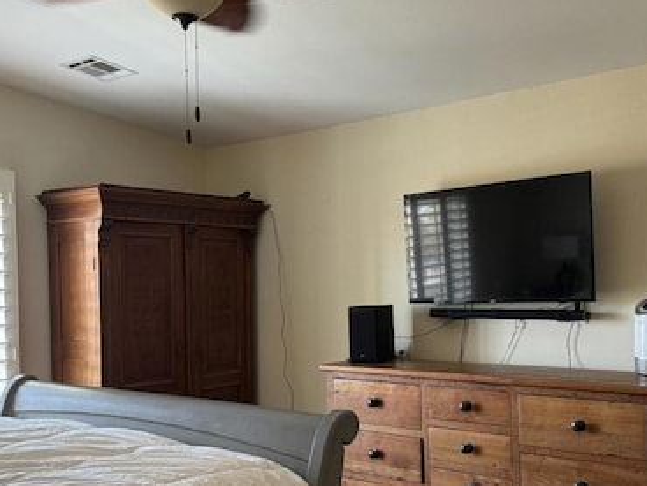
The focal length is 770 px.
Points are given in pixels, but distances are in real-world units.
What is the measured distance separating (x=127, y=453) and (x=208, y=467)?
336 millimetres

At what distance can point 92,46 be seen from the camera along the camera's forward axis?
3.91 meters

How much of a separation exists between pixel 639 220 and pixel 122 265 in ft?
8.88

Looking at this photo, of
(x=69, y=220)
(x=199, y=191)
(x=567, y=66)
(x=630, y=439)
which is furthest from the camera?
(x=199, y=191)

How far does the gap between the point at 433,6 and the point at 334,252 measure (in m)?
1.95

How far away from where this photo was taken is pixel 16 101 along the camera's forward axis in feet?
15.0

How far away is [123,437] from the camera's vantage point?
8.17 ft

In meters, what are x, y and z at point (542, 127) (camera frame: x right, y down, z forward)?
(1.09, -0.57, 3.92)

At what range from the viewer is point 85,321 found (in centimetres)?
434

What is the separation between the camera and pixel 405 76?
3919 mm

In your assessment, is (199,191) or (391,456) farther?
(199,191)

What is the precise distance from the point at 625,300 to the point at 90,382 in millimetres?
2847

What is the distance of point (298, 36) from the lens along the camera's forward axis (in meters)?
3.54

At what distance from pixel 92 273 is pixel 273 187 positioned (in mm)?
1384

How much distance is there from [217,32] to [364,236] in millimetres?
1574

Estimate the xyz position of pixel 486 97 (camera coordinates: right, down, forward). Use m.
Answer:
(0.85, -0.75, 4.13)

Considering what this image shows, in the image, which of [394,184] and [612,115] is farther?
[394,184]

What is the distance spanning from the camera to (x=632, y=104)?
363cm

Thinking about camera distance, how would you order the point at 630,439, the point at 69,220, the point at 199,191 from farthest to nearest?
the point at 199,191 > the point at 69,220 > the point at 630,439

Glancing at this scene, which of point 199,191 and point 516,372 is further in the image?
point 199,191

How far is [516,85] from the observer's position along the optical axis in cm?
396

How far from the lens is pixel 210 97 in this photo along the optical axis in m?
4.51

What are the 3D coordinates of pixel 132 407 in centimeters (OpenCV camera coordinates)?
(-69, 60, 275)
